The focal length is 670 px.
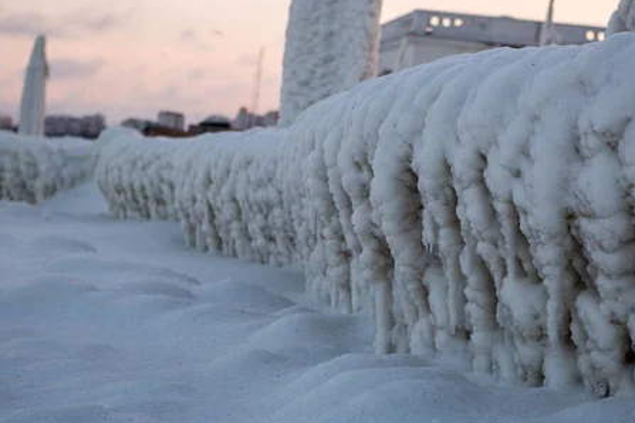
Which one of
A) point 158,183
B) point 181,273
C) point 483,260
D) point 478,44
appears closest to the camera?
point 483,260

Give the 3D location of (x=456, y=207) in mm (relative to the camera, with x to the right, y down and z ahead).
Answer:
(453, -12, 2164)

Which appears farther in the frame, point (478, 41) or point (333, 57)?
point (478, 41)

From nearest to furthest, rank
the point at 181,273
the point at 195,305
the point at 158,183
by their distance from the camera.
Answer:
1. the point at 195,305
2. the point at 181,273
3. the point at 158,183

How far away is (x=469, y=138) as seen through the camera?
1986 mm

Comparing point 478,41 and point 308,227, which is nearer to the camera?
point 308,227

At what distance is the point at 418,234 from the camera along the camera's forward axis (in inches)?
95.3

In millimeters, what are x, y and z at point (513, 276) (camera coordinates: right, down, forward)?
(583, 192, 1971)

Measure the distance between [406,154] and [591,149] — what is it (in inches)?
31.2

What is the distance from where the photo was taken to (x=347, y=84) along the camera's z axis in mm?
6665

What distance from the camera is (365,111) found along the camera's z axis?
8.76 feet

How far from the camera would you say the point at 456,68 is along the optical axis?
2295 millimetres

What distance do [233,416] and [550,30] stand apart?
13.0 metres

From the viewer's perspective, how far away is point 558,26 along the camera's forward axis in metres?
15.5

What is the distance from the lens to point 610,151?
161 centimetres

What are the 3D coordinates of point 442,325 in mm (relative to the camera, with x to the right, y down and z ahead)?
(432, 395, 2305)

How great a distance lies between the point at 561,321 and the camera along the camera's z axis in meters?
1.84

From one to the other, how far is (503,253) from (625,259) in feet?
1.40

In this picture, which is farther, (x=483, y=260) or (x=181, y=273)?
(x=181, y=273)

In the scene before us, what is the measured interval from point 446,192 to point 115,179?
606cm

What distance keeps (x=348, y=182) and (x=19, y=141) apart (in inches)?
350

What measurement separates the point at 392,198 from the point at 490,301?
511mm

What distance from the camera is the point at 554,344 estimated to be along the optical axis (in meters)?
1.85
